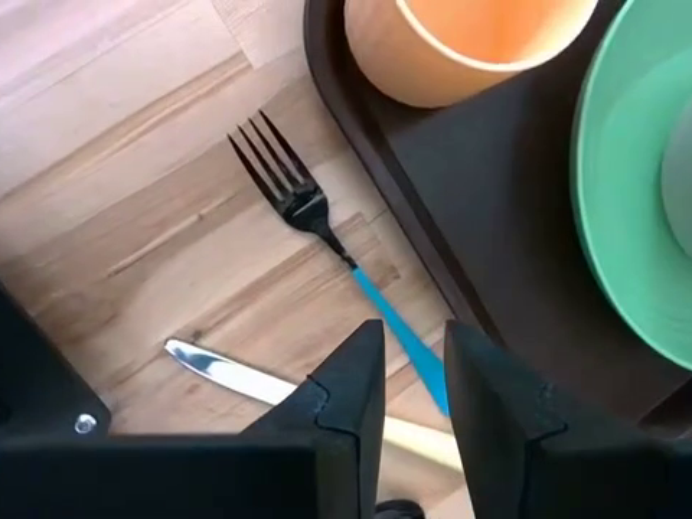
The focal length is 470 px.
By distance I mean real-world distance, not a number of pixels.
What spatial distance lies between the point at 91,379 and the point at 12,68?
5.92 inches

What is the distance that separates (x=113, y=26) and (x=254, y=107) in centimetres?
7.2

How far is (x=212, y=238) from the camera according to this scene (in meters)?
0.24

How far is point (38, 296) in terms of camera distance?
0.23m

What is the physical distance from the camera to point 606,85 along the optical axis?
243 millimetres

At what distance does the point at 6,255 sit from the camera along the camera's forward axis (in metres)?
0.23

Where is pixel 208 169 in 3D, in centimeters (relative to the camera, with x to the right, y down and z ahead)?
(-6.9, -4.5, 23.9)

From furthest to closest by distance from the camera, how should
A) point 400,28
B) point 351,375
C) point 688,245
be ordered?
point 688,245 → point 400,28 → point 351,375

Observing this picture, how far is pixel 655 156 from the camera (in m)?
0.27

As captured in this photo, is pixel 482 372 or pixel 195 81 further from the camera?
pixel 195 81

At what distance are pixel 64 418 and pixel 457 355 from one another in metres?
0.20

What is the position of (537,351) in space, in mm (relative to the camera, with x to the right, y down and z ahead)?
(117, 56, 278)

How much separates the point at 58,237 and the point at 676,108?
1.137 feet

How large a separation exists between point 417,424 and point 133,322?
6.49 inches

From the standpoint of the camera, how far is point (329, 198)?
0.25 meters

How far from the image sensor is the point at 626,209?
0.880ft

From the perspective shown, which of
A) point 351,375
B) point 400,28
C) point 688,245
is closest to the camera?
point 351,375

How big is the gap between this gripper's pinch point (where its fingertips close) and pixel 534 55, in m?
0.13

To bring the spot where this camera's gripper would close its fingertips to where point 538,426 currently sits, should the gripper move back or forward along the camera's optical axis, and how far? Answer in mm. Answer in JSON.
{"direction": "back", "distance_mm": 47}

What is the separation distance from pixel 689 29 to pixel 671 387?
0.736ft

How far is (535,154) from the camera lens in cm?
26.3

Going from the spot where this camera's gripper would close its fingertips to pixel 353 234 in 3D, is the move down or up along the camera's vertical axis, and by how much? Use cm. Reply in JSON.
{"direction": "up", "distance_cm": 3.4}

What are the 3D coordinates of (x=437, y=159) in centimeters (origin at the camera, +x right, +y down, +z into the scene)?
(5.0, -5.5, 25.4)

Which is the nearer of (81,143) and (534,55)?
(534,55)

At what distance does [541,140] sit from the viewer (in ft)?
0.86

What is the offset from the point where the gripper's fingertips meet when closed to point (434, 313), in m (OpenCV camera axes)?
(0.034, 0.011, 0.157)

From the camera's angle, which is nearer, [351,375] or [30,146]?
[351,375]
